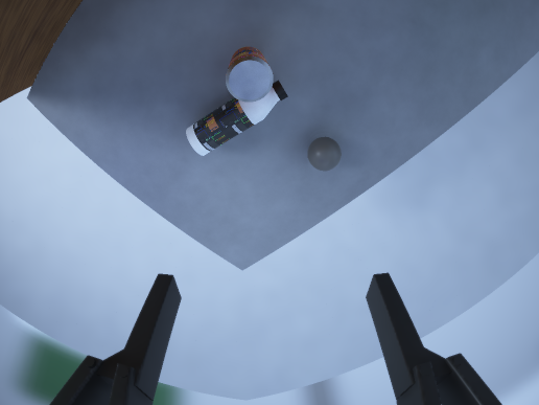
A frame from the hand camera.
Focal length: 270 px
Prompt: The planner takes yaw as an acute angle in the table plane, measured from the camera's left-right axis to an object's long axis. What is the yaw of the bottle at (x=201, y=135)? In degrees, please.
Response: 30

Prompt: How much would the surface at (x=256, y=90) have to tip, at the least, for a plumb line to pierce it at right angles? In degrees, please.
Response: 1

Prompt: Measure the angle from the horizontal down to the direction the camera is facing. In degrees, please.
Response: 52

